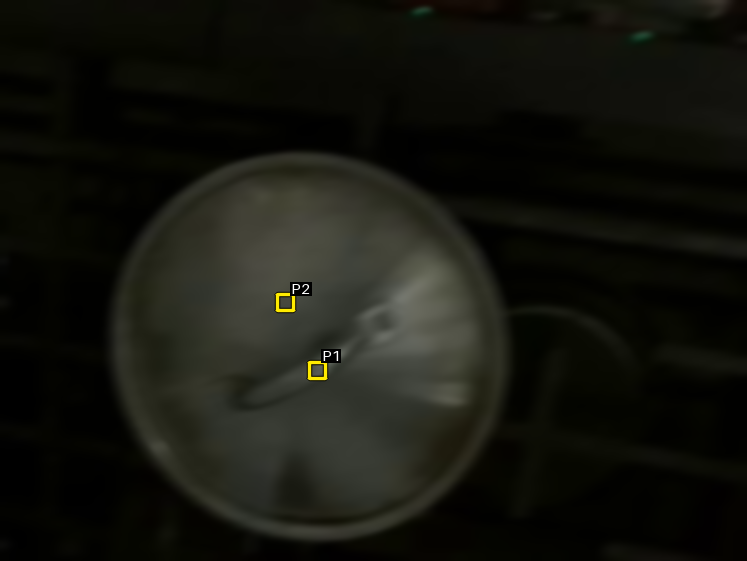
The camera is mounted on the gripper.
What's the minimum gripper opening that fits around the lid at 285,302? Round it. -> 19 cm.
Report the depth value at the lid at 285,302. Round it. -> 50 cm.
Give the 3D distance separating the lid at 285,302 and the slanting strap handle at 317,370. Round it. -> 5 cm.
